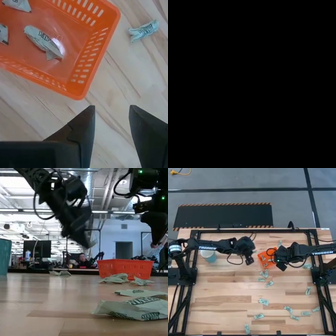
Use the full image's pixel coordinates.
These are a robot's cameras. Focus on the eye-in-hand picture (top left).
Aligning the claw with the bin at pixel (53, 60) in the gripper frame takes 2.8 in left and 0.6 in up.
